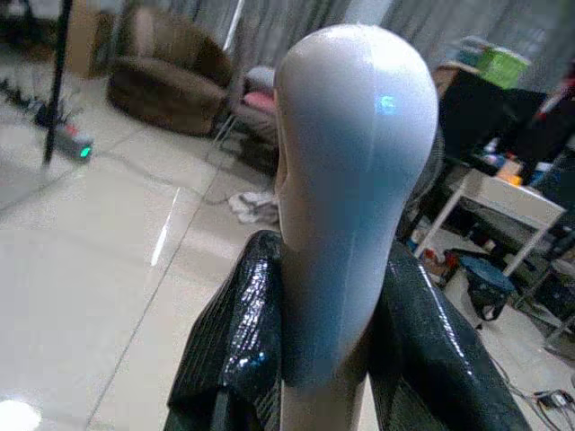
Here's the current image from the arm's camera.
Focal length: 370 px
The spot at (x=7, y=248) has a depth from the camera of 92.2 cm.
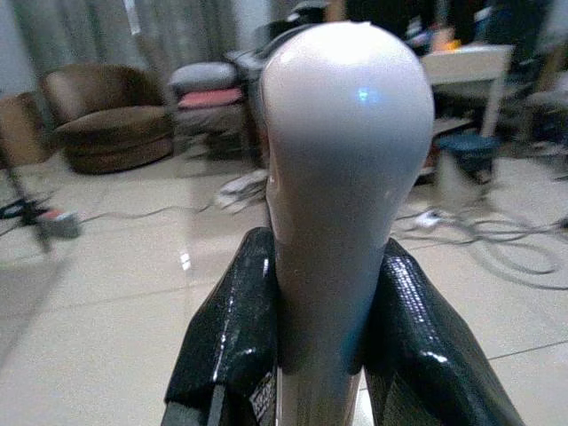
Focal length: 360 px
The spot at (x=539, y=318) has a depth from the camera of 97.4 cm.
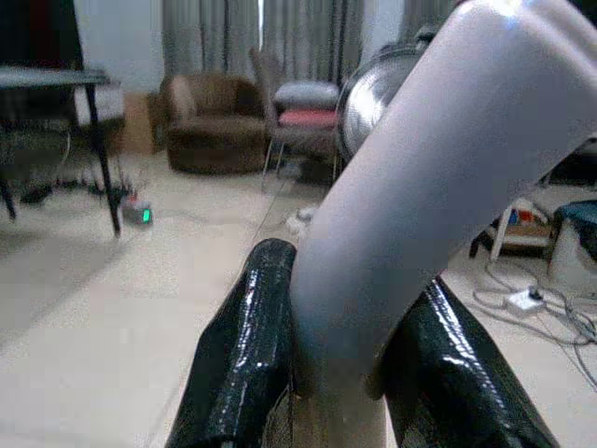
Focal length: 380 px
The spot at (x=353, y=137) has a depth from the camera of 116.0 cm.
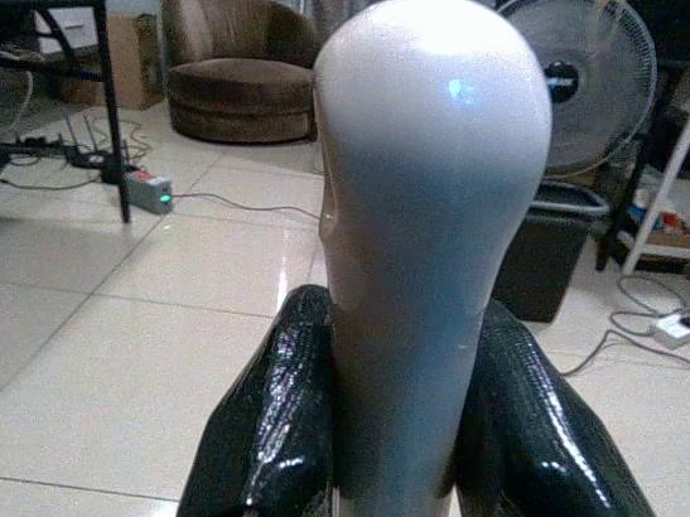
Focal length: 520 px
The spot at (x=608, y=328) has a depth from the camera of 126.0 cm.
